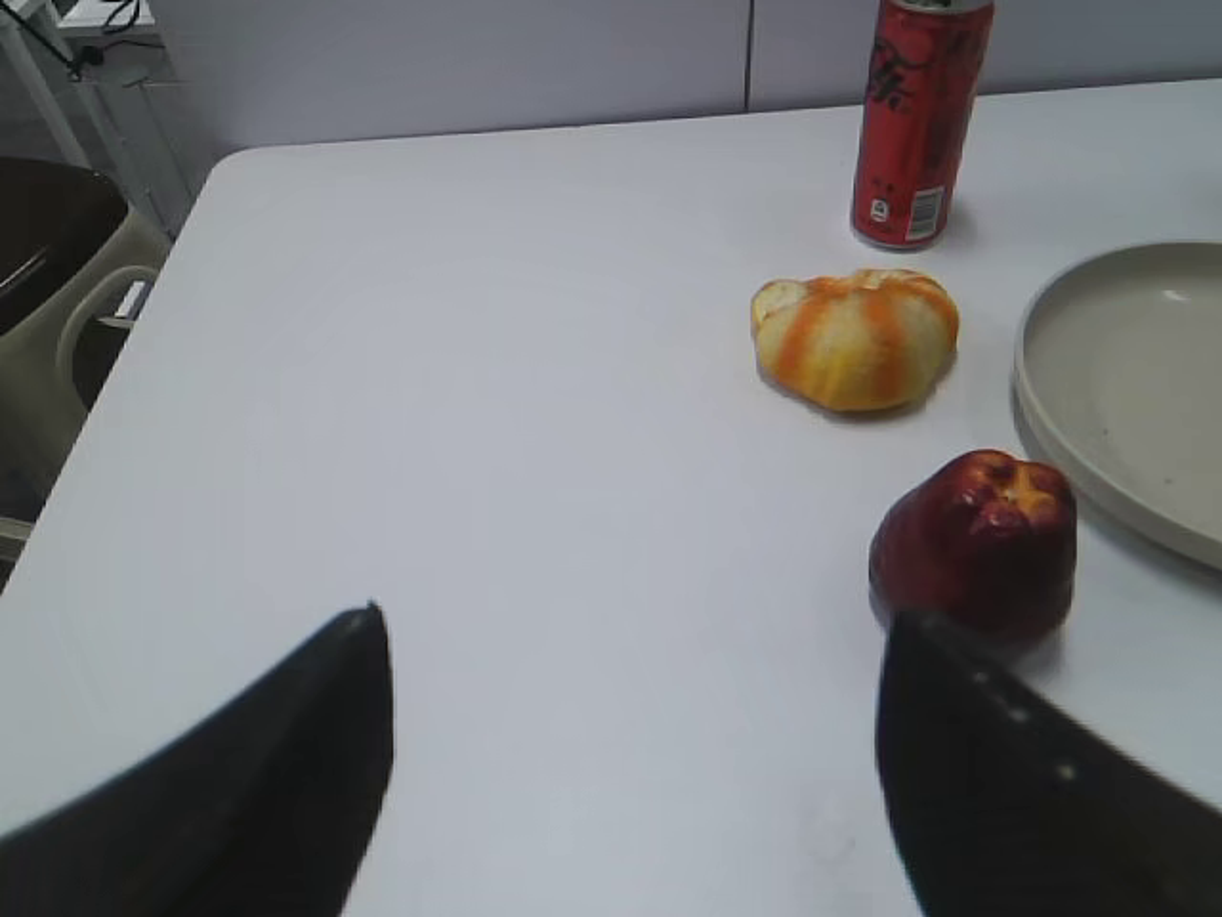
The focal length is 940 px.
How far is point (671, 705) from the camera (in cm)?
35.7
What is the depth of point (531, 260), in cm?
56.2
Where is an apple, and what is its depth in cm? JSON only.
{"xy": [974, 549], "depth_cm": 32.8}
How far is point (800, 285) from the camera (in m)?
0.48
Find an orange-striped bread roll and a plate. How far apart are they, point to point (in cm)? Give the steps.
Orange-striped bread roll: at (863, 342), depth ≈ 43.3 cm
Plate: at (1117, 358), depth ≈ 46.7 cm
Difference across the image ≈ 13.4 cm
Depth difference = 46.7 − 43.3 = 3.4 cm
Distance = √(difference across the image² + depth difference²) = √(13.4² + 3.4²) = 13.8 cm
